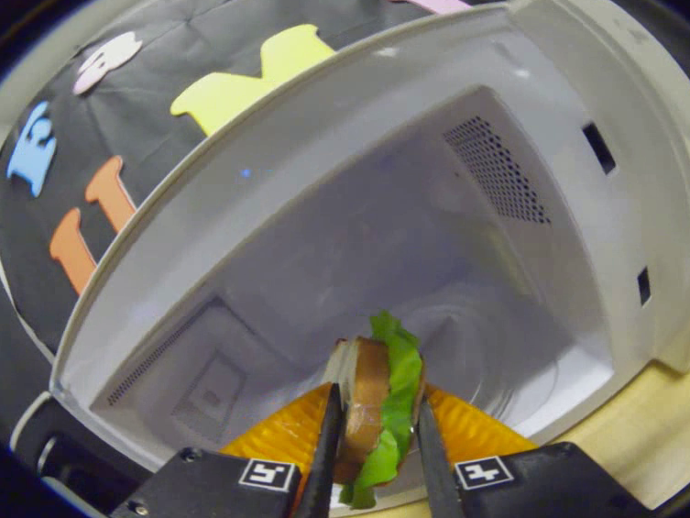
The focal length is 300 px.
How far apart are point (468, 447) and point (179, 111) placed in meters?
0.68

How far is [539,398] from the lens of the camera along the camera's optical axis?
0.435ft

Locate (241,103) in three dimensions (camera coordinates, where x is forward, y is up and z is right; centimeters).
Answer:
(46.2, 33.9, -20.3)

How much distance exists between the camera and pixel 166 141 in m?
0.46

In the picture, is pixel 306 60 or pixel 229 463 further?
pixel 306 60

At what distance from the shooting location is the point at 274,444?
7.2 cm

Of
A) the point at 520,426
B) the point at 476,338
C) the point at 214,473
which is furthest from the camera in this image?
the point at 476,338

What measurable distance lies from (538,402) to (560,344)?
48 millimetres

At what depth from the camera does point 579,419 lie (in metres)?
0.11

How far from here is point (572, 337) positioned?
144 millimetres

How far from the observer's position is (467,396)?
0.17 meters

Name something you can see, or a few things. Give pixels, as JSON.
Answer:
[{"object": "glass turntable", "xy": [509, 347]}]

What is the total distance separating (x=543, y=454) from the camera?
44mm

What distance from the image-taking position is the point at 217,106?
45.6 centimetres

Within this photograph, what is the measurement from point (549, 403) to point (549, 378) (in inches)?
0.81

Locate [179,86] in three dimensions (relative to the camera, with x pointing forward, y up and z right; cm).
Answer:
(43.9, 41.7, -35.9)
